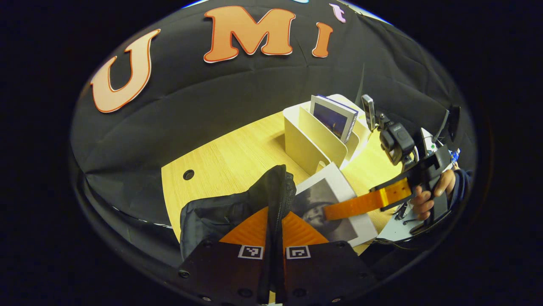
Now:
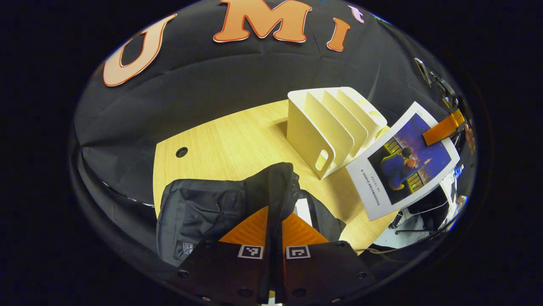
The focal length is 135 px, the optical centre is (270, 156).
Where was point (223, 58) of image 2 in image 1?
[215, 80]
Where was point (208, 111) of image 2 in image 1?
[207, 132]
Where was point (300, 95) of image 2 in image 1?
[293, 111]
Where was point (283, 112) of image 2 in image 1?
[278, 126]
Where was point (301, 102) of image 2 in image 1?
[295, 118]
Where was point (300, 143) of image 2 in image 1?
[299, 156]
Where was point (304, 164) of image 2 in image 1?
[305, 174]
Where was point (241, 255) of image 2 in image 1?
on the gripper
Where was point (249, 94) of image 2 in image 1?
[244, 112]
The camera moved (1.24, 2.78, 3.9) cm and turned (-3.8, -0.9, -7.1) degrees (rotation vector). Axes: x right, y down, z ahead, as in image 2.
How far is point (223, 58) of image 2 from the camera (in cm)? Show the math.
Same point in image 1: (215, 80)
Lens distortion: too large to triangulate
Estimated depth ~ 33.1 cm
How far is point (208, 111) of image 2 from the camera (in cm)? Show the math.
Same point in image 1: (207, 132)
Lens distortion: too large to triangulate
Estimated depth ~ 51.2 cm
